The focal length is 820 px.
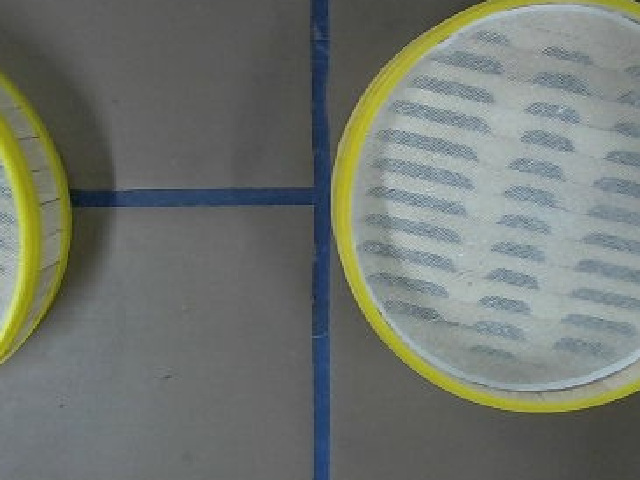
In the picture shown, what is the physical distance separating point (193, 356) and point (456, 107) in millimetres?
212

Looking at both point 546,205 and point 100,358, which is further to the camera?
point 100,358

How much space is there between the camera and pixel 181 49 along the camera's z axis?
18.27 inches

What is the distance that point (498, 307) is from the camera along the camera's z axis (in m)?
0.464

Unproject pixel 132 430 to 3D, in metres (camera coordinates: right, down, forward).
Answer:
(-0.115, 0.117, 0.497)

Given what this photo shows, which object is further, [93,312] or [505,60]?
[93,312]

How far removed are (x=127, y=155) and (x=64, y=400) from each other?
155 millimetres

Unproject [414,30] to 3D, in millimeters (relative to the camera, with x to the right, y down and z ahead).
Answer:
(54, -119, 466)

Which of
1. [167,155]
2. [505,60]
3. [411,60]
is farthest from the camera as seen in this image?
[167,155]

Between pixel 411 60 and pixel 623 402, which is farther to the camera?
pixel 623 402

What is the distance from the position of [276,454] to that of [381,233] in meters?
0.156

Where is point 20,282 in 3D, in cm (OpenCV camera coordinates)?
(-15.4, 2.2, 41.7)

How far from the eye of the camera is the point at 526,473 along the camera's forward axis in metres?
0.505

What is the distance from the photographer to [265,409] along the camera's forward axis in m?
0.497

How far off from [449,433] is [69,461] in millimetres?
235

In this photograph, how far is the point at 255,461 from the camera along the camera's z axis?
0.501 meters

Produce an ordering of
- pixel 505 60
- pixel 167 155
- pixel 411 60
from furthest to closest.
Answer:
pixel 167 155, pixel 505 60, pixel 411 60

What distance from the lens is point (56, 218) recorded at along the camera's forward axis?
450 millimetres

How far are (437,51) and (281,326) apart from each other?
0.183 m

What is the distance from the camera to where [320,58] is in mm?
467

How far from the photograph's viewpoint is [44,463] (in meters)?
0.500

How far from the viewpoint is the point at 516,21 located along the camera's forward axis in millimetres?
436

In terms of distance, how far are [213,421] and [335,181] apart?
0.173 metres
